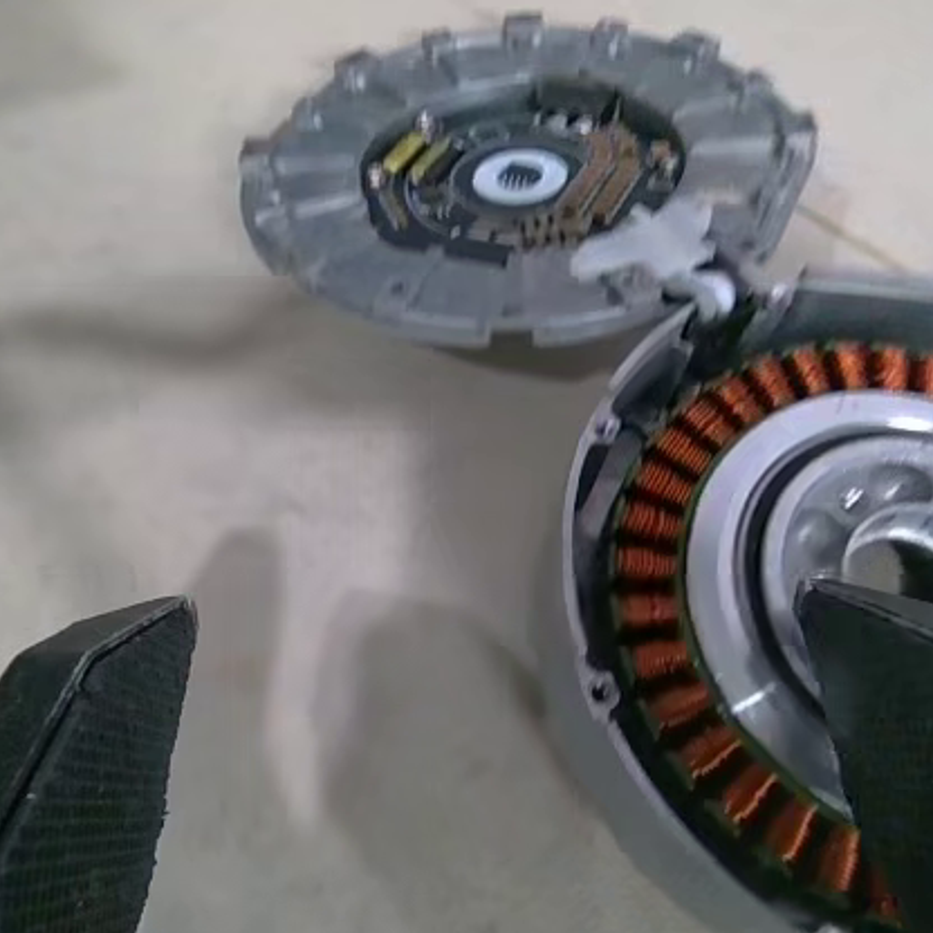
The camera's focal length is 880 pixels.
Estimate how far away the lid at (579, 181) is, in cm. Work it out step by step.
Physical span: about 10.4 cm
Edges: (243, 181), (804, 181)
Apparent span = 804 - 243 = 561 px
Depth = focal length * physical span / apparent span = 880 * 10.4 / 561 = 16.3 cm
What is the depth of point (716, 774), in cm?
10.4
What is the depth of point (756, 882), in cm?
9.8
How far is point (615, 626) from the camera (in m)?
0.12
